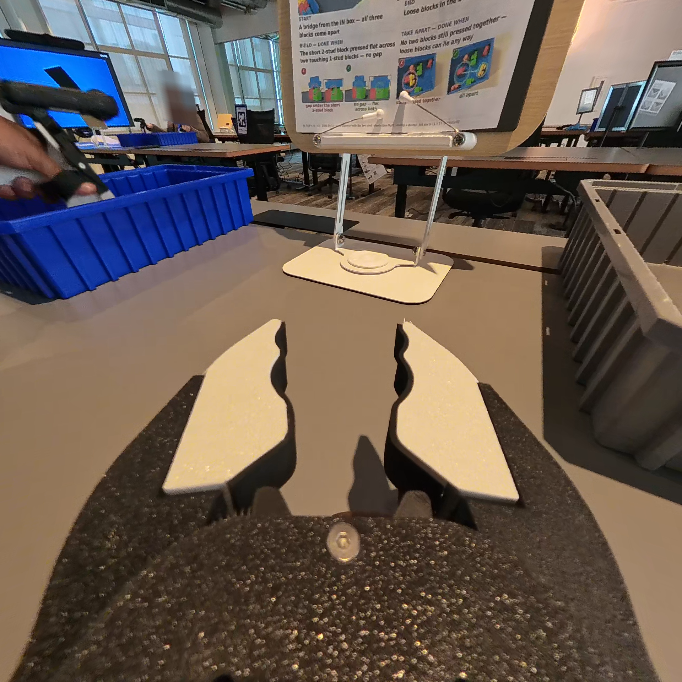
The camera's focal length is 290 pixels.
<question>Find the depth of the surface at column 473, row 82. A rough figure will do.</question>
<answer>0.29 m</answer>
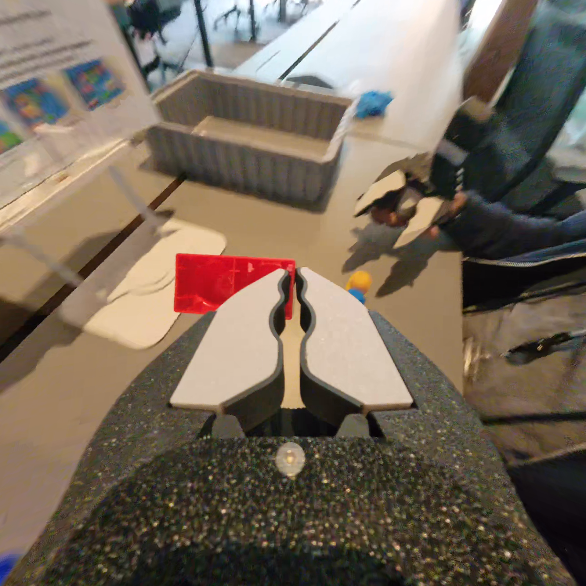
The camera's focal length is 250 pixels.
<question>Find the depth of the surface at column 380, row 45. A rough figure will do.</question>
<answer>1.08 m</answer>
